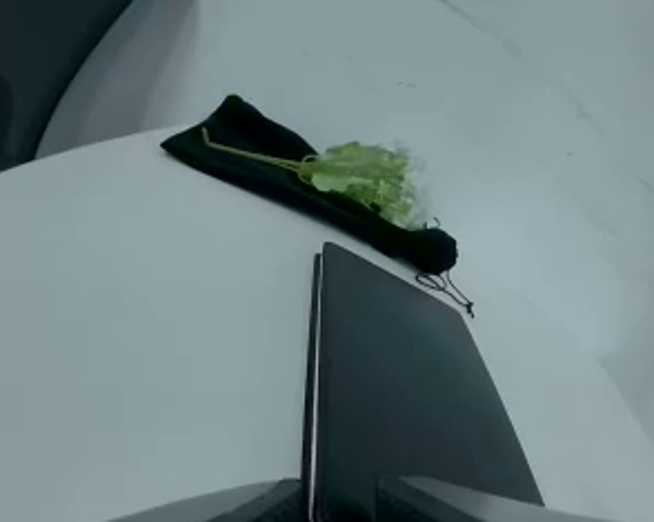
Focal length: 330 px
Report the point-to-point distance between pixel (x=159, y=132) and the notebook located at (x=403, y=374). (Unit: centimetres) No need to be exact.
About 34 cm
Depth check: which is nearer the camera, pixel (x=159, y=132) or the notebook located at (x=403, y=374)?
The notebook located at (x=403, y=374)
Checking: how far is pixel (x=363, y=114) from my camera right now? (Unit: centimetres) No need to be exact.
About 49 cm
